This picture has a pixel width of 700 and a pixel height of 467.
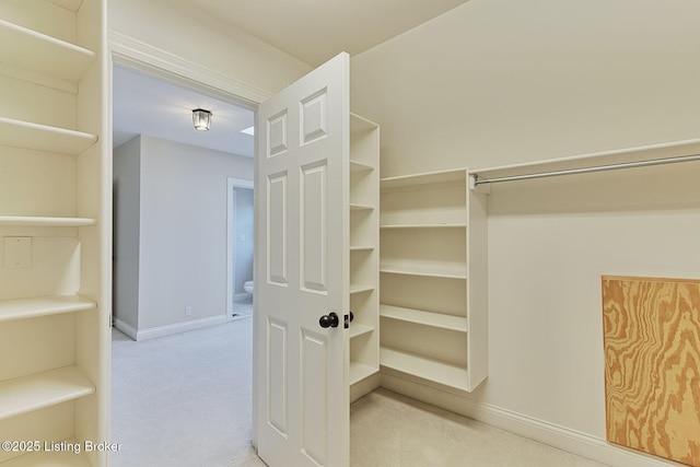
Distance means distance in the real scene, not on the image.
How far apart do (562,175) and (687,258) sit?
68cm

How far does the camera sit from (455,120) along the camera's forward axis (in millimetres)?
2307

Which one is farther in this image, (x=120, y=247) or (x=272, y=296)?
(x=120, y=247)

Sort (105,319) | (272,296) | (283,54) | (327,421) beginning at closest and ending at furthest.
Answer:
(105,319) → (327,421) → (272,296) → (283,54)

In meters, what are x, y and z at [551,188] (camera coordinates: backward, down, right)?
(-1.96, -0.27, 1.22)

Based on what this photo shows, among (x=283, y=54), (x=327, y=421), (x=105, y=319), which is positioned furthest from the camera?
(x=283, y=54)

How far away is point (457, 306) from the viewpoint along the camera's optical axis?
90.7 inches

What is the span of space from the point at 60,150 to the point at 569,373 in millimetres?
2766

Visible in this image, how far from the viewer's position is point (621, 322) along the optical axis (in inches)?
68.9

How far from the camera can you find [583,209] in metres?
1.86

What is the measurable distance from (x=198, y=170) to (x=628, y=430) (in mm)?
5075

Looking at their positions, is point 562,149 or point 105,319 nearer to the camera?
point 105,319

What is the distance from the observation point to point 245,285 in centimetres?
624

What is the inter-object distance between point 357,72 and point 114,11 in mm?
1728

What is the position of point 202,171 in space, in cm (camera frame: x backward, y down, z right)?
(-471, -90, -213)

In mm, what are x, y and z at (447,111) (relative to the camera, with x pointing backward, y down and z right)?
(-2336, -881, 704)

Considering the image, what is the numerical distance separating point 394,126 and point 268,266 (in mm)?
1509

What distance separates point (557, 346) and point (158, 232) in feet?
14.6

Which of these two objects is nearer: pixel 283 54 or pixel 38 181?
pixel 38 181

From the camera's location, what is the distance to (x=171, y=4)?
1.75 metres

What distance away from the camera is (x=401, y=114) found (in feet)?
8.38

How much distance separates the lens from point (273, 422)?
6.05ft

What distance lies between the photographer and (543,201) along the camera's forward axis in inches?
78.5
